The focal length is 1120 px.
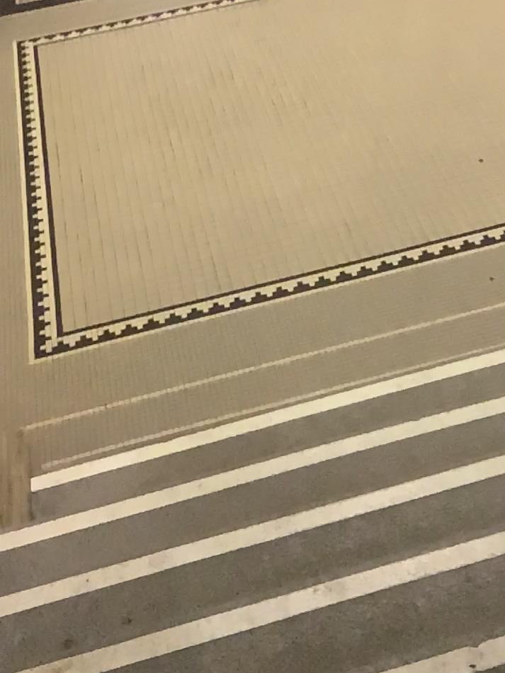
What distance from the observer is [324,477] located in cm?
299

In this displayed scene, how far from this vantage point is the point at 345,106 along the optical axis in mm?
4874

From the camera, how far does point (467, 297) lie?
391 cm

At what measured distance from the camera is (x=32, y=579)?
282 centimetres

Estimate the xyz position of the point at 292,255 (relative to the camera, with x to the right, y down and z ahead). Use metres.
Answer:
(0.15, -0.30, 4.20)

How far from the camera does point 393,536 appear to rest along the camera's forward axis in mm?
2630

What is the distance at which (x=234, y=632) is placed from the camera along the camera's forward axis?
2383 mm

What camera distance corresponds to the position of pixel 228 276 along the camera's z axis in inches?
164

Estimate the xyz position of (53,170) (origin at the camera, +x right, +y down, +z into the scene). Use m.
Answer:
(-0.85, -0.71, 4.83)

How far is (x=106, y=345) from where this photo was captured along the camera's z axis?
4022 mm

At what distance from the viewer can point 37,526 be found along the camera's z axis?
10.2 ft

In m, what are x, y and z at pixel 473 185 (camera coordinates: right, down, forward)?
(0.86, -0.59, 4.33)
